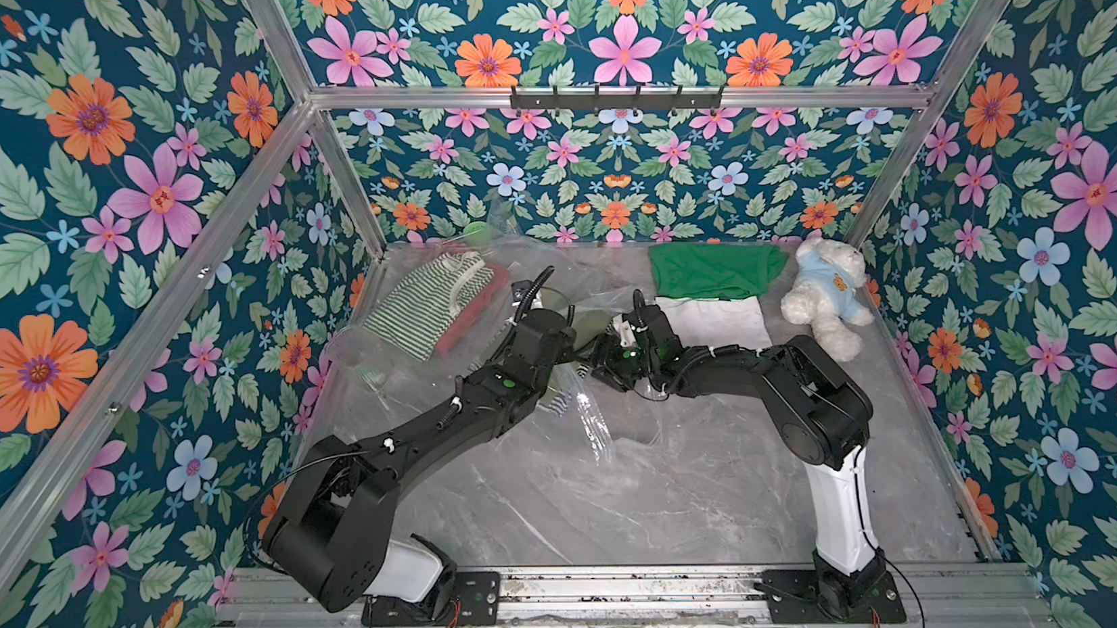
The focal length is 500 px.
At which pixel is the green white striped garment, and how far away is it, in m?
(409, 315), 1.040 m
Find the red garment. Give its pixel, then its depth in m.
(444, 336), 1.013 m
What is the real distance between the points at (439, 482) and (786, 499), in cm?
60.0
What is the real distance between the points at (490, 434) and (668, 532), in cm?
40.2
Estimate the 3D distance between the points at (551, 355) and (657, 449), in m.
0.341
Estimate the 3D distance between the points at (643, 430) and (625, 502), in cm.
13.4
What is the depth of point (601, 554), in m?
0.799
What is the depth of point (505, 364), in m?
0.676
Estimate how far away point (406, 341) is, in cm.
101.3
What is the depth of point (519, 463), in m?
0.894
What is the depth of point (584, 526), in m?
0.821
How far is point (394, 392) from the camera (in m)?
0.975
